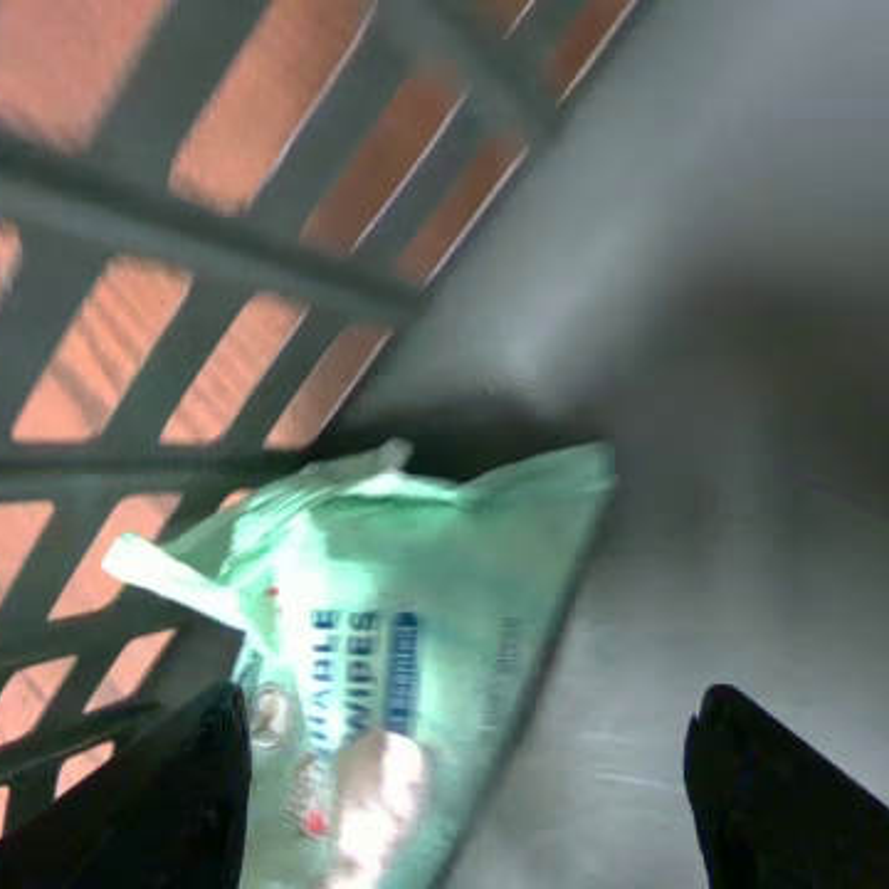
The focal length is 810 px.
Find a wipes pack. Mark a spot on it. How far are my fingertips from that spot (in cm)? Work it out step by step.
Where the fingertips would meet: at (455, 729), depth ≈ 9.5 cm
Wipes pack: at (383, 618), depth ≈ 12.0 cm
Ahead = object depth − fingertip depth = 12.0 − 9.5 = 2.5 cm
Right of the fingertips ≈ -1.1 cm
Down from the fingertips ≈ -0.8 cm
Straight-line distance = √(ahead² + right² + down²) = √(2.5² + (-1.1)² + (-0.8)²) = 2.8 cm
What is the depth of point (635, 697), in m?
0.141
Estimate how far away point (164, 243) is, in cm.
9.0
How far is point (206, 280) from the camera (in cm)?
9.9
